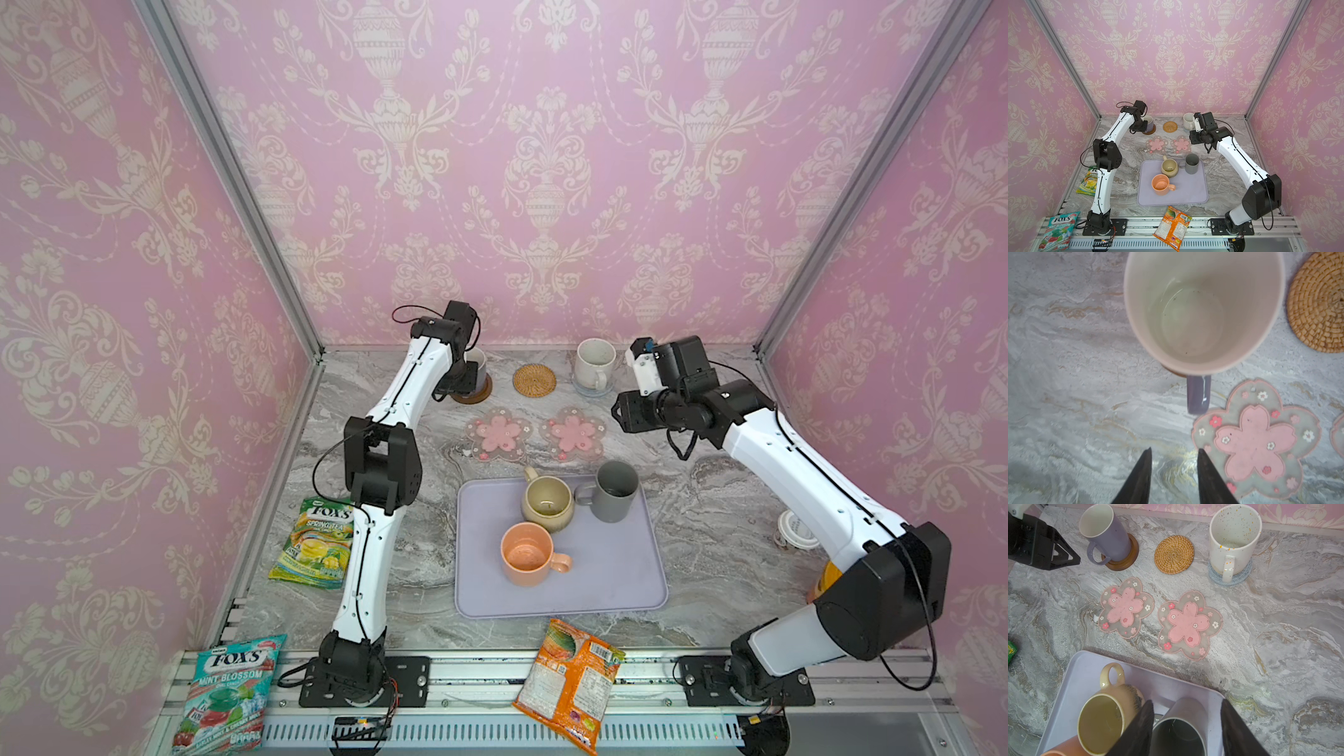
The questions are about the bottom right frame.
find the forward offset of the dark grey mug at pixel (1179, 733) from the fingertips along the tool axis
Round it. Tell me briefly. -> 10 centimeters.
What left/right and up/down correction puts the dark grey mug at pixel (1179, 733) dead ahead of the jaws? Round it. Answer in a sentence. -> Shift 1 centimeter to the left and 21 centimeters down.
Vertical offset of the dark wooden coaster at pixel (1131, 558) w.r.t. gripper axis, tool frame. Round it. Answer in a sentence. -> I'd say 7 centimeters up.
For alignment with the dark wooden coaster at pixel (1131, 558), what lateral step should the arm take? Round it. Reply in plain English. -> For the dark wooden coaster at pixel (1131, 558): 14 centimeters to the left.
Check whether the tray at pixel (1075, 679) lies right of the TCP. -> No.
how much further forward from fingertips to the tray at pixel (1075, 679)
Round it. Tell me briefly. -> 20 centimeters from the fingertips.
